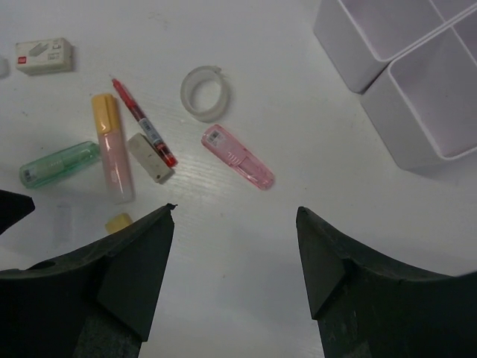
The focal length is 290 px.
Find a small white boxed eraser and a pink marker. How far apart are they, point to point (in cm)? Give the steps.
Small white boxed eraser: at (45, 56), depth: about 31.1 cm
Pink marker: at (238, 156), depth: about 29.8 cm
Difference across the image: about 23.6 cm
Depth difference = 31.1 - 29.8 = 1.3 cm
Straight-line distance = sqrt(difference across the image^2 + depth difference^2) = sqrt(23.6^2 + 1.3^2) = 23.6 cm
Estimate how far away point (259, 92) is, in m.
0.316
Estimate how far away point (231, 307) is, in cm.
29.4
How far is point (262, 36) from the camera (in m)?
0.322
